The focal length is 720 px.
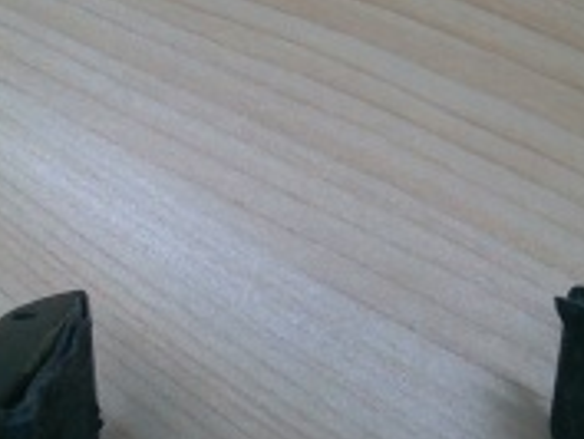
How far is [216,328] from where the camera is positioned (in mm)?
112

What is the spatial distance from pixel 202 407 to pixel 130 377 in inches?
0.48

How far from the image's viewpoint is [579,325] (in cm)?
8.5

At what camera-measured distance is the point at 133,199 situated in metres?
0.13

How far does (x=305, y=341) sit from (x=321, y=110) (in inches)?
1.93

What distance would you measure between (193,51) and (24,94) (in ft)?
0.11

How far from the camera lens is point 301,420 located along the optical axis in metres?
0.10

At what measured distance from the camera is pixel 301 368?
0.11 meters

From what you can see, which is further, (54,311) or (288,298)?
(288,298)

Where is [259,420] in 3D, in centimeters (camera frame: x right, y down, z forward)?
(-0.5, 3.0, 10.3)

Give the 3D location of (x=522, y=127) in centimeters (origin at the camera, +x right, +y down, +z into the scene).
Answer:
(4.4, -1.7, 13.9)

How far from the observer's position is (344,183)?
13.0 cm

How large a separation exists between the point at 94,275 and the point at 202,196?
0.02m

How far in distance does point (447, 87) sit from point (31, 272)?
0.09 meters

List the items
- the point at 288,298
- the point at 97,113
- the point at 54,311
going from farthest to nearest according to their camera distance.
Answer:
the point at 97,113 → the point at 288,298 → the point at 54,311

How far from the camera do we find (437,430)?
0.340 ft

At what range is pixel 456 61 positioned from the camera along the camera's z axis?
0.489 feet

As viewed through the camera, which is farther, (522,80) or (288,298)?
(522,80)

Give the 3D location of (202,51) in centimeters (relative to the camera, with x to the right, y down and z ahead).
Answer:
(-1.8, -3.4, 14.8)

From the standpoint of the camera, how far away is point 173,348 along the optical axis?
0.360ft

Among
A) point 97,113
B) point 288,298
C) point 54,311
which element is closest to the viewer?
point 54,311

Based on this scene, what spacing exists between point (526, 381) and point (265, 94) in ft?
0.23

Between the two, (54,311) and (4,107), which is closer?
(54,311)
